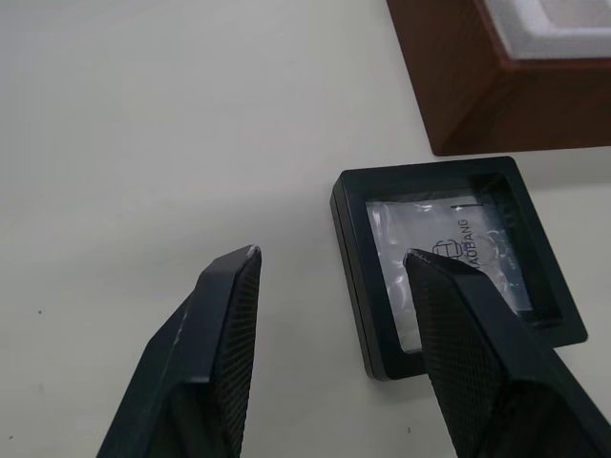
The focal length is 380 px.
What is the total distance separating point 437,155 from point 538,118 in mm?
38

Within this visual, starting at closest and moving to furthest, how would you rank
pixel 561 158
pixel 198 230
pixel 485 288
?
pixel 485 288, pixel 198 230, pixel 561 158

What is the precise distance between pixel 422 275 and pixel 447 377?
1.10 inches

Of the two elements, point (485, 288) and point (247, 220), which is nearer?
point (485, 288)

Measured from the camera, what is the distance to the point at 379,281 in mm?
116

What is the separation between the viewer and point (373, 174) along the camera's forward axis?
0.13 meters

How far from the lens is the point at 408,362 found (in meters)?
0.11

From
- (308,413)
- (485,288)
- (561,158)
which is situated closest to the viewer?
(485,288)

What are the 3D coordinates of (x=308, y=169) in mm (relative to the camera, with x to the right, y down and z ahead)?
(2, -22, 144)

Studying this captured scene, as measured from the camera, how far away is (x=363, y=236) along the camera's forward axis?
4.78 inches

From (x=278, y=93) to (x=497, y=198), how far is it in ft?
0.32

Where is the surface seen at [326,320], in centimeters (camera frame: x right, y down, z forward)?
(0.7, 3.0, 12.3)

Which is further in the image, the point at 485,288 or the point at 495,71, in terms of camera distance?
the point at 495,71

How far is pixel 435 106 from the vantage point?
151mm

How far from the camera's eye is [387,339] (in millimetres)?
109

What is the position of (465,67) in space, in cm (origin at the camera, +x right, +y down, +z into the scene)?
(5.7, -5.7, 13.2)

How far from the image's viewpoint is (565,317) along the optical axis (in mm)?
120

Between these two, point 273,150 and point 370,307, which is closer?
point 370,307

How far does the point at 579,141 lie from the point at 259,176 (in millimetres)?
137

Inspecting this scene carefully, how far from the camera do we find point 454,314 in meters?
0.07

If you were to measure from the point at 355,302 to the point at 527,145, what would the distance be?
0.336 feet

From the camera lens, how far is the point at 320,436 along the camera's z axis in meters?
0.10

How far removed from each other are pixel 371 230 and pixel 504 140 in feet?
0.24
